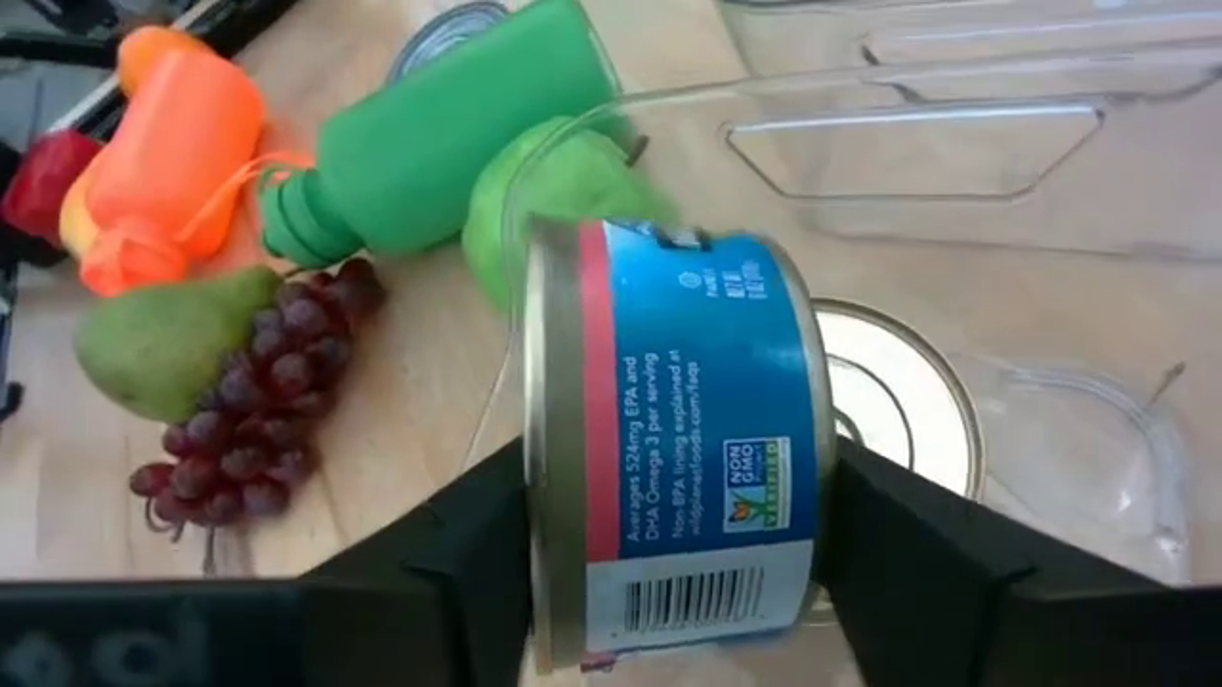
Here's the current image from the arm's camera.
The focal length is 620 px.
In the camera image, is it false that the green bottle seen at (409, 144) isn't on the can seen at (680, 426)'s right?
no
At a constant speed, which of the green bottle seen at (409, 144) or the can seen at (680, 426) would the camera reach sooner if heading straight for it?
the can
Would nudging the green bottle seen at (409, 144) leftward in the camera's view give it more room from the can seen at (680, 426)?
yes
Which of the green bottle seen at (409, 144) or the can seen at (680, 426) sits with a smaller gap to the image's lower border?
the can
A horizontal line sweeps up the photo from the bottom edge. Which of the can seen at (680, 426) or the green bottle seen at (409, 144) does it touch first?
the can
